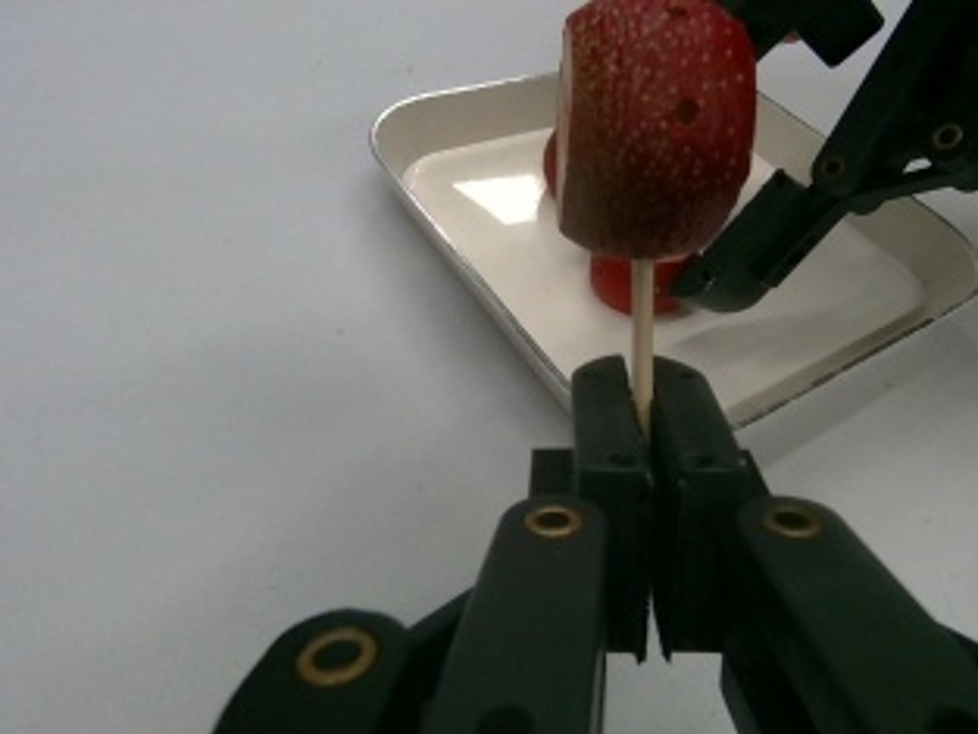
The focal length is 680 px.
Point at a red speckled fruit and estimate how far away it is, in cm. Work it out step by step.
Pixel: (654, 126)
Endpoints: (558, 124), (754, 135)
Size in pixels = sqrt((754 - 558)**2 + (135 - 124)**2) = 196 px
Physical size ~ 2.3 cm
Depth = focal length * physical size / size in pixels = 680 * 2.3 / 196 = 8.0 cm
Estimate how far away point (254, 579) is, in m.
0.129
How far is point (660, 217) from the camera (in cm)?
7.9
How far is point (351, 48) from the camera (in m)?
0.273
